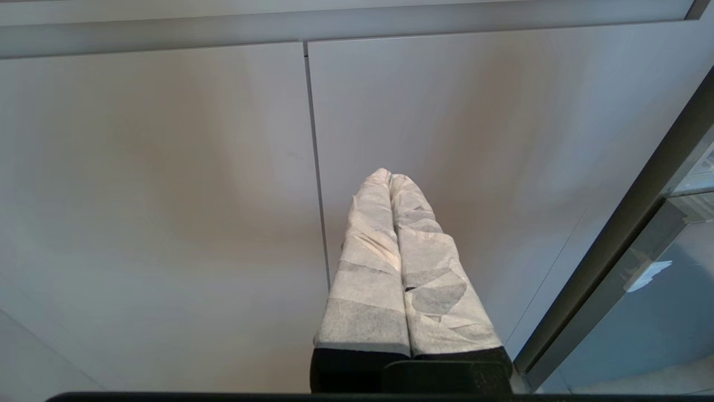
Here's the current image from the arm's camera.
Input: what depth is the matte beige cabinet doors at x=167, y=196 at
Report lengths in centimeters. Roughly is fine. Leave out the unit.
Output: 47
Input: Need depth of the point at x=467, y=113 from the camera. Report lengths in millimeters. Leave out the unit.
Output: 467
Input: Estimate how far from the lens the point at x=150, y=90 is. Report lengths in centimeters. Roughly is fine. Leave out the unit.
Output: 37
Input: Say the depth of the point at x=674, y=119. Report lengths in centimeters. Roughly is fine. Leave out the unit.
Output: 55
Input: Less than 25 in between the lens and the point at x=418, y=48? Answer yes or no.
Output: yes
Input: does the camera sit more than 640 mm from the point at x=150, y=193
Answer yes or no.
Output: no
